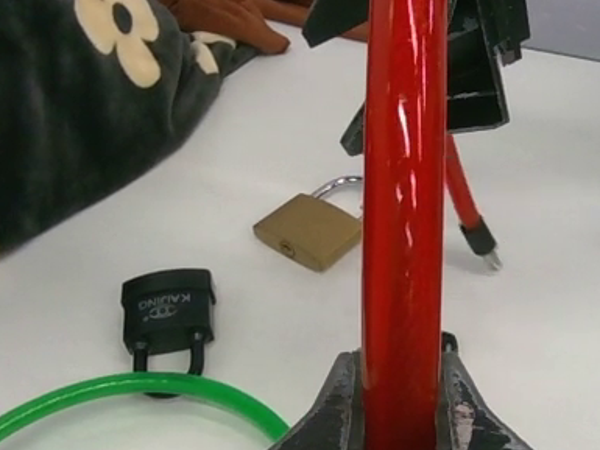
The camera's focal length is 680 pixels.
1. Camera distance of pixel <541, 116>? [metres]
I'd say 0.598 m.
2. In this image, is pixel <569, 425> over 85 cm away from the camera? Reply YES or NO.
NO
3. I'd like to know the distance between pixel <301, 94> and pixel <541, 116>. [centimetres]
Looks like 22.8 cm.
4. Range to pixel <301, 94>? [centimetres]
The depth is 66.7 cm.
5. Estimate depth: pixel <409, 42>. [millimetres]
Pixel <409, 42> sits about 109 mm away.
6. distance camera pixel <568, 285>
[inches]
The depth is 17.2 in.
